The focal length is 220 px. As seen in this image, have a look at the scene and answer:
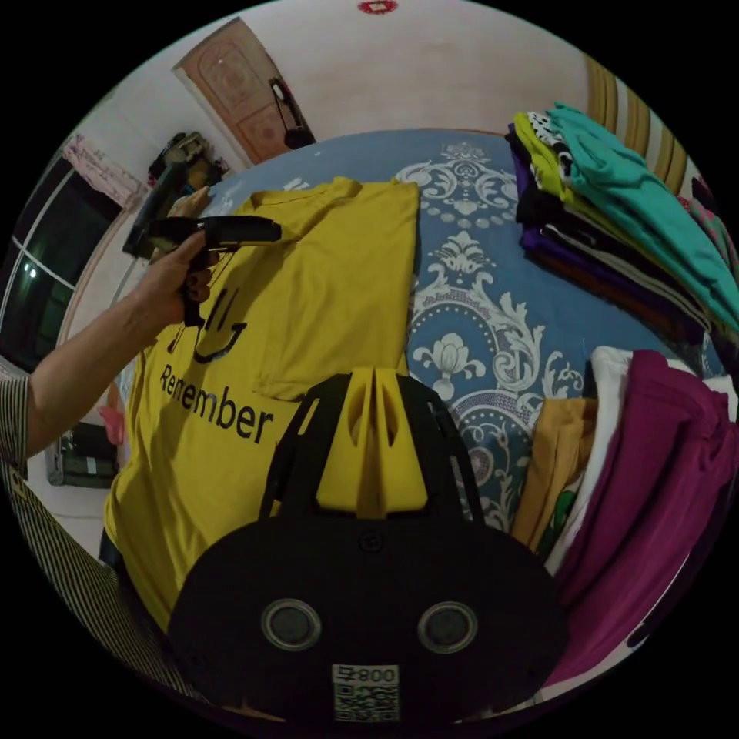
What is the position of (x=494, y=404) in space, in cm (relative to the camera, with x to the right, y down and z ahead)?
(13.0, 2.7, 20.7)

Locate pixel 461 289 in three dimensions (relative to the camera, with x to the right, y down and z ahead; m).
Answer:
(0.113, -0.112, 0.247)

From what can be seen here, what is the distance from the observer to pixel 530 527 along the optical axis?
0.147 metres

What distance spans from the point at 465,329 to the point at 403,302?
0.080 metres

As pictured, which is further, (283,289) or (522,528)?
(283,289)

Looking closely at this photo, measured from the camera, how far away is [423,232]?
0.946 feet

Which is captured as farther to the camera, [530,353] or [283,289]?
[283,289]

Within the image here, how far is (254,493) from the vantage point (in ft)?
0.786

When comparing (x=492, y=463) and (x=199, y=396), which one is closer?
(x=492, y=463)

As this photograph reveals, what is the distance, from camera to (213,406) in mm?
300

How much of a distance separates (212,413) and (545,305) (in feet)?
1.679

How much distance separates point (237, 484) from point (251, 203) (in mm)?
730

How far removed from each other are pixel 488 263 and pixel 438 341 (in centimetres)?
14.2

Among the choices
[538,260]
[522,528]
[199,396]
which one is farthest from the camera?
[199,396]

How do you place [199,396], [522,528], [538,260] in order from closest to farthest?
1. [522,528]
2. [538,260]
3. [199,396]

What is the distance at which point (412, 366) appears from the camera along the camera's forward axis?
0.789ft

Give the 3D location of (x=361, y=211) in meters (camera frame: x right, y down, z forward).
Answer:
(-0.019, -0.299, 0.321)

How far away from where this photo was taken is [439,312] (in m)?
0.248

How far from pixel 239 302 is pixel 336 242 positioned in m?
0.207

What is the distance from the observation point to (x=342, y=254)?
11.60 inches

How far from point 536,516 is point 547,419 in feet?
0.321

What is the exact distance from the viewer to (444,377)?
22.8cm

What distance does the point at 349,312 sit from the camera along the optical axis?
0.864 feet
